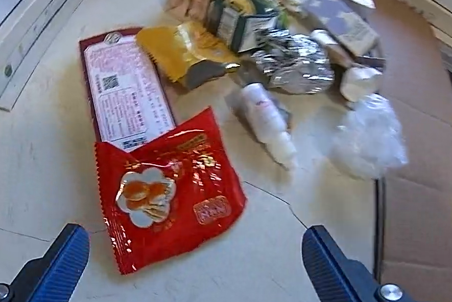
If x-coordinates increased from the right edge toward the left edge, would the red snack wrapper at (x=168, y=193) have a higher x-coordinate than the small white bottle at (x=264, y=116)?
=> Yes
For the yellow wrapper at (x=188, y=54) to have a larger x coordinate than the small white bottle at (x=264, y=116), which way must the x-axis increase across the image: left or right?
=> Left
